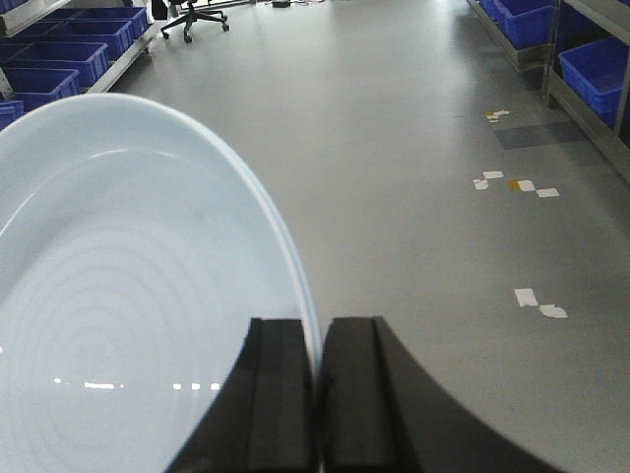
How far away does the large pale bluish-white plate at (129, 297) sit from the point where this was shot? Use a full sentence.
The large pale bluish-white plate at (129, 297) is at a depth of 6.8in.
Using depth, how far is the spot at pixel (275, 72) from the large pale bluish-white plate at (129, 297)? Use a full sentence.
The distance from the spot at pixel (275, 72) to the large pale bluish-white plate at (129, 297) is 126.8in.
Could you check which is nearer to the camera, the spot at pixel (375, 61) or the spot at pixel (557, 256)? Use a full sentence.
Comparing the spot at pixel (375, 61) and the spot at pixel (557, 256), the smaller distance from the camera belongs to the spot at pixel (557, 256).
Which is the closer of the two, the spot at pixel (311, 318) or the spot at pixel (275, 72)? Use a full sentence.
Of the spot at pixel (275, 72) and the spot at pixel (311, 318), the one nearer the lens is the spot at pixel (311, 318).
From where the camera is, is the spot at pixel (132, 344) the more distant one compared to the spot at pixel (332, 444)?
yes
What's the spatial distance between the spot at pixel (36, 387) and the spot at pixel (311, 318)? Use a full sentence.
The estimated distance from the spot at pixel (311, 318) to the spot at pixel (36, 387) is 4.8in.
